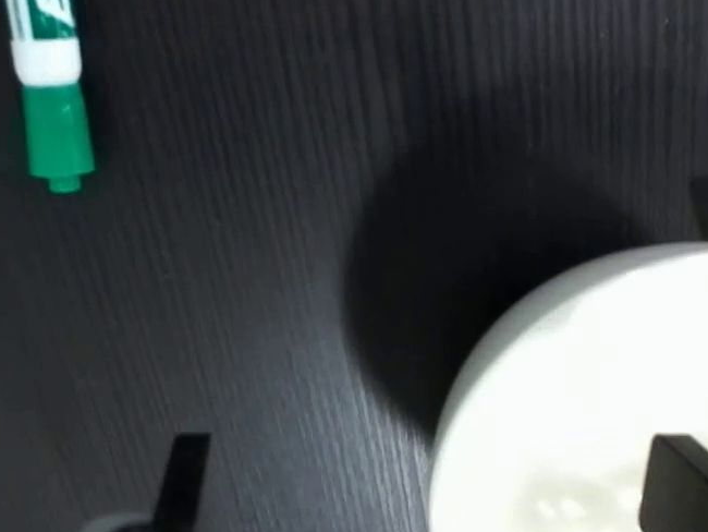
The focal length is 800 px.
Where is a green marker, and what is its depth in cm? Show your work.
Location: (58, 137)
Edge pixels: (22, 87), (78, 80)
Size in pixels = √((78 − 22)² + (87 − 80)²) = 56 px
True size ≈ 1.4 cm
Distance from the camera = focal length × true size / size in pixels = 800 × 1.4 / 56 = 20.0 cm
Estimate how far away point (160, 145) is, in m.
0.225
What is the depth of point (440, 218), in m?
0.234
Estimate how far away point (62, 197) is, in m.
0.232
